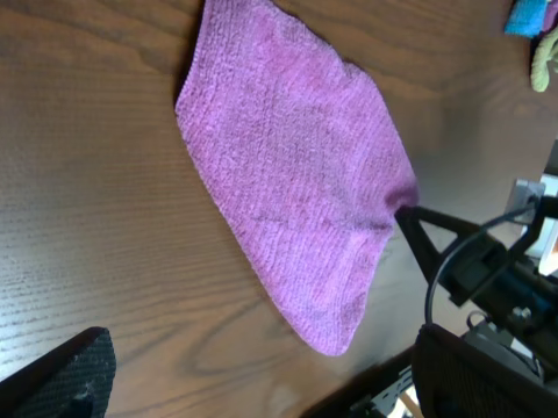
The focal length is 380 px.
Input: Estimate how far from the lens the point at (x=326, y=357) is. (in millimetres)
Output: Close to 452mm.
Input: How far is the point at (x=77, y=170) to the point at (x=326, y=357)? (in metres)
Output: Looks like 0.361m.
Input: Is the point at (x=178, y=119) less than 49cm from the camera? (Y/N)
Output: Y
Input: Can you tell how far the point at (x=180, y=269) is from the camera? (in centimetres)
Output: Close to 26.7cm.
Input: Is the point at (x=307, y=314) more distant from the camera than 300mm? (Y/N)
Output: Y
